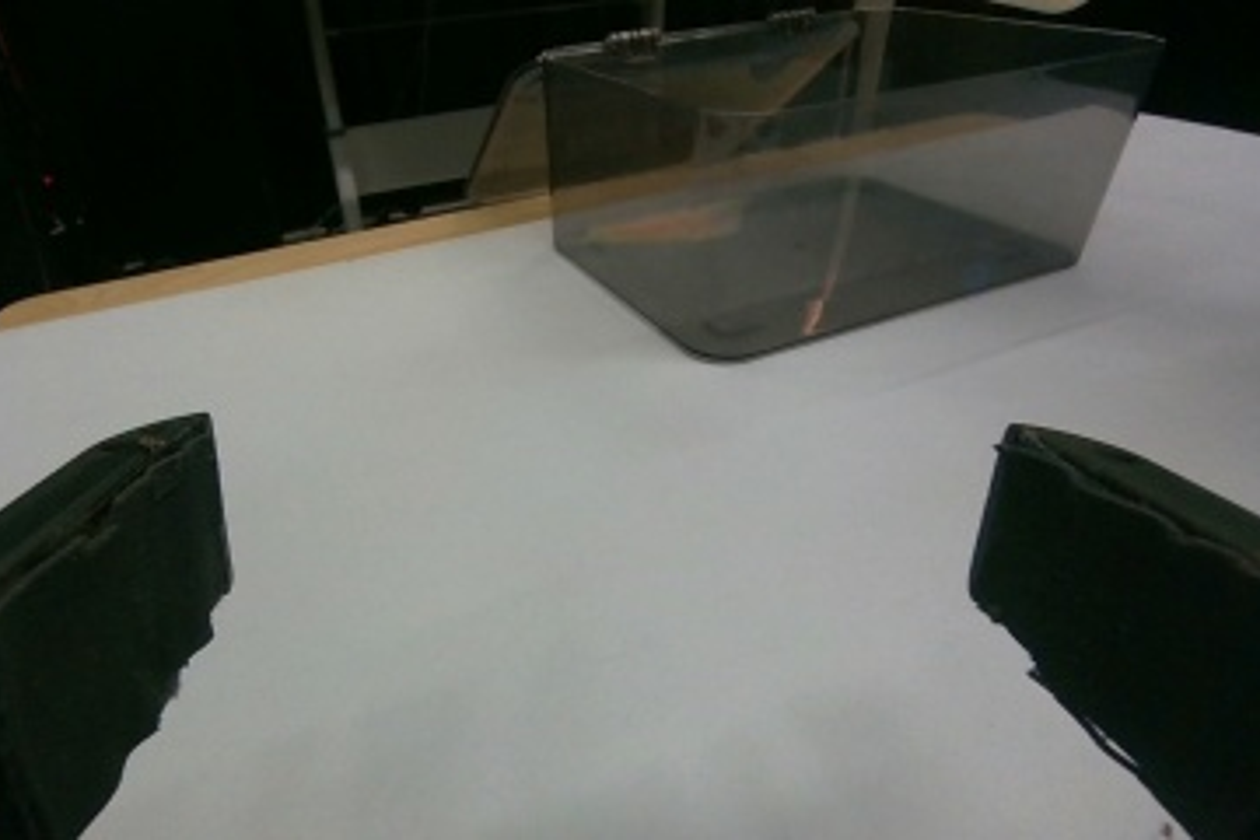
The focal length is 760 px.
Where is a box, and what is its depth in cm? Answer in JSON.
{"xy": [824, 169], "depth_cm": 27.2}
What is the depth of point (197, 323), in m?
0.363
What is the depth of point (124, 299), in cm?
44.2
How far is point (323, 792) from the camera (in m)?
0.167
